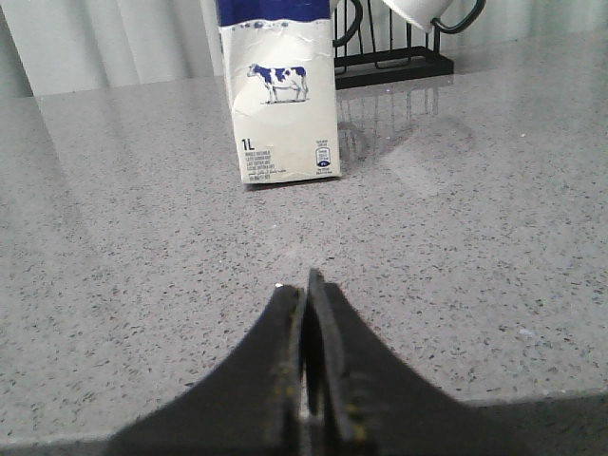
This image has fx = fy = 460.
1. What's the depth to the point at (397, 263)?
244 millimetres
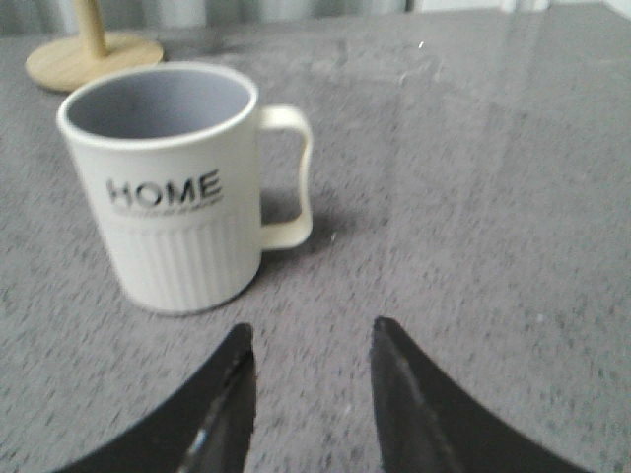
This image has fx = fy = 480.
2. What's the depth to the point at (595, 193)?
329 millimetres
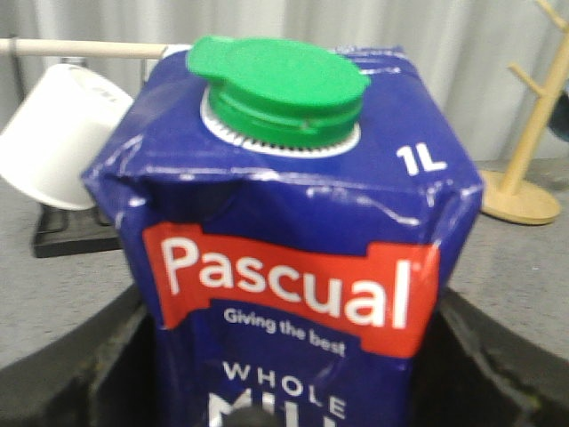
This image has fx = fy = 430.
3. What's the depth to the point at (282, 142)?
72 millimetres
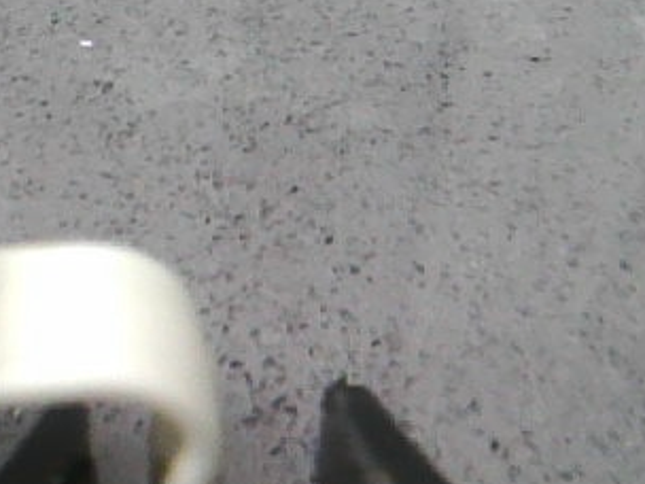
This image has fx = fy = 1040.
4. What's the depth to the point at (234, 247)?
227 millimetres
